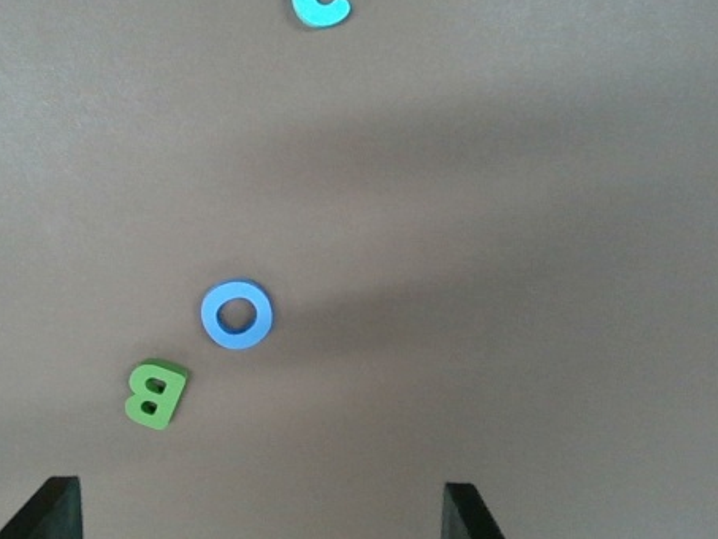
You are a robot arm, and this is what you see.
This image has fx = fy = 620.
The real-world width of the small green letter is close to 2.4 cm.
From the viewpoint of this photo, the small green letter is 29.8 cm away.
